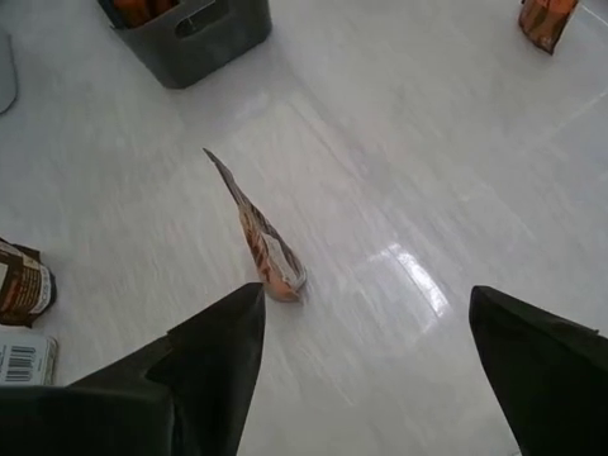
<question>What's the camera's distance to point (146,190) (m)? Use a full sentence.</question>
<answer>Point (146,190) is at a depth of 0.370 m.</answer>
<question>What's the camera's distance to point (576,51) (m)? Use a full sentence.</question>
<answer>Point (576,51) is at a depth of 0.346 m.</answer>
<question>What's the camera's distance to point (127,22) (m)? Use a full sentence.</question>
<answer>Point (127,22) is at a depth of 0.417 m.</answer>
<question>What's the camera's distance to point (361,389) (m)? Use a full sentence.</question>
<answer>Point (361,389) is at a depth of 0.279 m.</answer>
<question>What's the camera's distance to point (271,333) (m)? Use a full sentence.</question>
<answer>Point (271,333) is at a depth of 0.305 m.</answer>
<question>What's the camera's distance to point (440,418) (m)? Use a full sentence.</question>
<answer>Point (440,418) is at a depth of 0.263 m.</answer>
<question>Are the camera and point (200,53) separated by more than 0.16 m?</question>
<answer>Yes</answer>
<question>What's the length of the vector from point (576,51) to point (127,22) (m)? Use a full sentence.</question>
<answer>The distance separating point (576,51) and point (127,22) is roughly 0.426 m.</answer>
